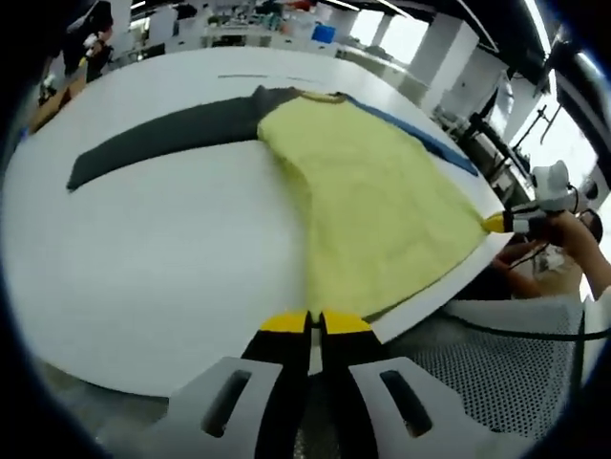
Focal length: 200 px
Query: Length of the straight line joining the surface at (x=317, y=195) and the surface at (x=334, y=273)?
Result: 83 millimetres
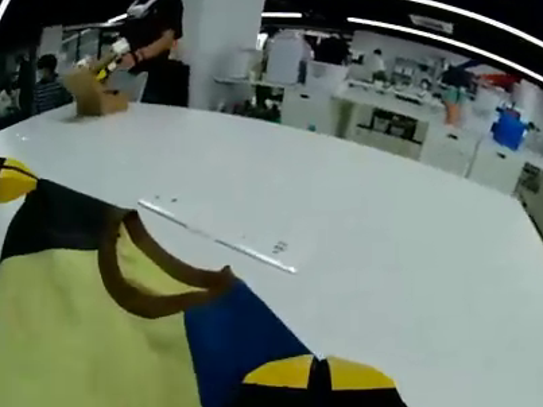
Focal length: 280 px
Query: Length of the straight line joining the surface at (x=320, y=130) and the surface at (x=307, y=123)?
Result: 112 millimetres
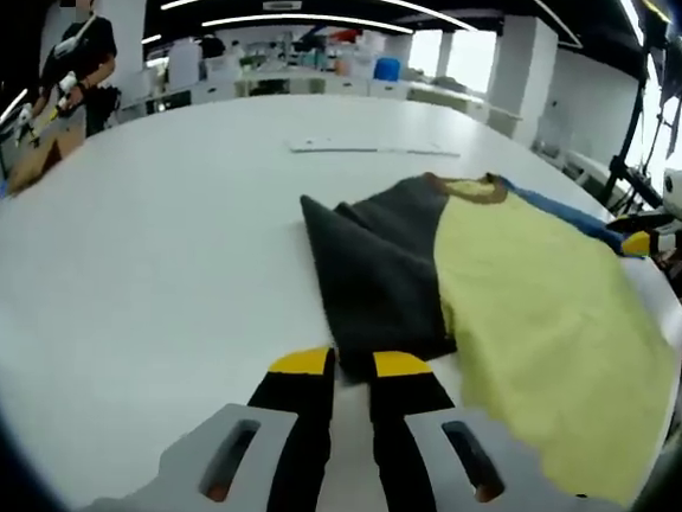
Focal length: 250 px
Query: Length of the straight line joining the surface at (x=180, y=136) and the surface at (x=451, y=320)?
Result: 547 millimetres
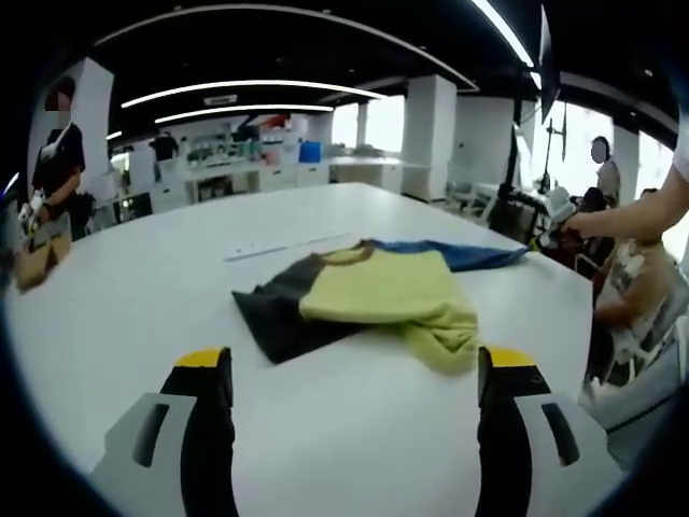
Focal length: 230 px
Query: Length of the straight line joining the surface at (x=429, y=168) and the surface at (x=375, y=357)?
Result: 4146 millimetres
